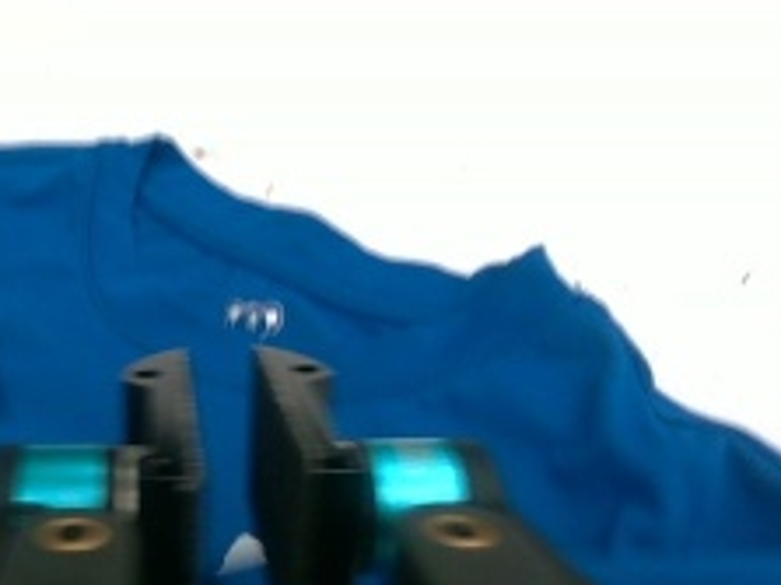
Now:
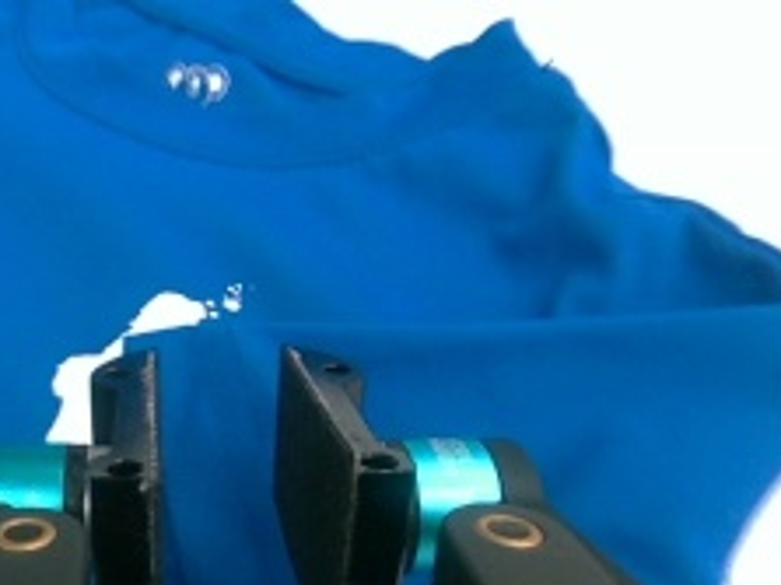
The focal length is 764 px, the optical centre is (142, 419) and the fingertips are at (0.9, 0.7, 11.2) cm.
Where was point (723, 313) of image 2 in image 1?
[773, 555]
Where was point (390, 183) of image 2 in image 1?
[444, 413]
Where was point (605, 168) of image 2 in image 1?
[644, 393]
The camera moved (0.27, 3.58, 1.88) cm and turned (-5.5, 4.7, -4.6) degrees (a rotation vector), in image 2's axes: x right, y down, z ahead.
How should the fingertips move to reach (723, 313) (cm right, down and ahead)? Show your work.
Same point in image 1: (773, 555)
Lens distortion: small
Corrected for the turn = (773, 555) rotated by (5.5, -4.7, 4.6) degrees = (657, 518)
Shift in y = 518 - 313 = 205 px
Pixels from centre = 518 - 419 = 99 px
Depth = (focal length · move down - pixels from centre · move ahead) / shift = (764 · 3.58 - 99 · 1.88) / 205 = (2735.12 - 186.12) / 205 = 2549 / 205 = 12.4 cm
Right of the camera = (x - centre x) · depth / focal length = (723 - 142) · 12.4 / 764 = 9.4 cm
Down from the camera = (y - centre y) · depth / focal length = (313 - 419) · 12.4 / 764 = -1.7 cm
From the fingertips = (right, down, depth) - fingertips = (9.4, -1.7, 12.4) - (0.9, 0.7, 11.2) = (8.5, -2.4, 1.2) cm
Would the fingertips close on that exact spot? no
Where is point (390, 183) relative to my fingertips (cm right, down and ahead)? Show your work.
Same point in image 1: (444, 413)
Lens distortion: small
Corrected for the turn = (444, 413) rotated by (5.5, -4.7, 4.6) degrees = (377, 362)
Shift in y = 362 - 183 = 179 px
Pixels from centre = 362 - 419 = -57 px
Depth = (focal length · move down - pixels from centre · move ahead) / shift = (764 · 3.58 - (-57) · 1.88) / 179 = (2735.12 - (-107.16)) / 179 = 2842.28 / 179 = 15.9 cm
Right of the camera = (x - centre x) · depth / focal length = (390 - 142) · 15.9 / 764 = 5.2 cm
Down from the camera = (y - centre y) · depth / focal length = (183 - 419) · 15.9 / 764 = -4.9 cm
From the fingertips = (right, down, depth) - fingertips = (5.2, -4.9, 15.9) - (0.9, 0.7, 11.2) = (4.3, -5.6, 4.7) cm
Would the fingertips close on that exact spot? no
